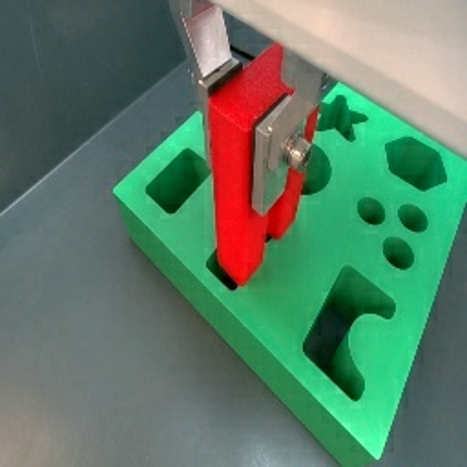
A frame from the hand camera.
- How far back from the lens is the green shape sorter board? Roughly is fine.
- 0.23 meters.
